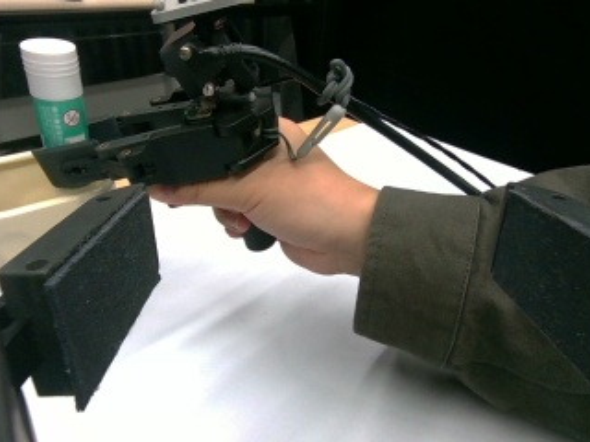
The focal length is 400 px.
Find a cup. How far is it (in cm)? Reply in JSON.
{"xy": [8, 197], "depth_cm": 28.5}
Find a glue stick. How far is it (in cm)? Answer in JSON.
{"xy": [52, 87], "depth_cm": 21.7}
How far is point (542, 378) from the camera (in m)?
0.202
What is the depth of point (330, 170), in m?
0.243
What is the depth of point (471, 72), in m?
1.063
